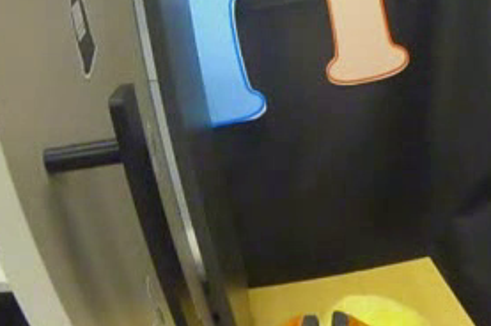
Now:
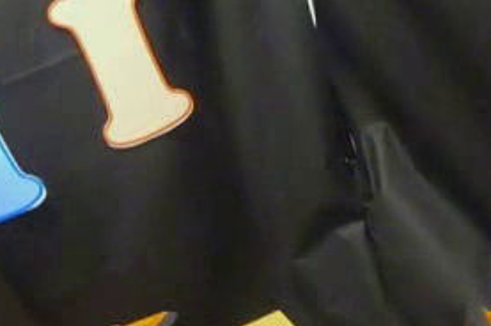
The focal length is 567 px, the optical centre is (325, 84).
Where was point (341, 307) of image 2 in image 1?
[478, 268]
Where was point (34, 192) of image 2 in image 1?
[256, 106]
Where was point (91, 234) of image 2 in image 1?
[291, 154]
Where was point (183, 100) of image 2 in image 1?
[401, 55]
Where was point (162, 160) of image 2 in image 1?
[369, 103]
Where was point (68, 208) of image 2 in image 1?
[278, 127]
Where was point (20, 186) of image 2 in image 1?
[246, 99]
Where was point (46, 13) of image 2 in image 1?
out of view
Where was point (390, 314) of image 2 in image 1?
out of view
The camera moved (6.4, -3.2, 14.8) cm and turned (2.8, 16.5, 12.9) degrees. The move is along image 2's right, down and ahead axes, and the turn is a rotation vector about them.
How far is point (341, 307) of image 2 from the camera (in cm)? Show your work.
Match in image 1: (478, 268)
Lens distortion: too large to triangulate
Estimated depth ~ 99.8 cm
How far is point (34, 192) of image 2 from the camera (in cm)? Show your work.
Match in image 1: (256, 106)
Lens distortion: too large to triangulate
Estimated depth ~ 78.4 cm
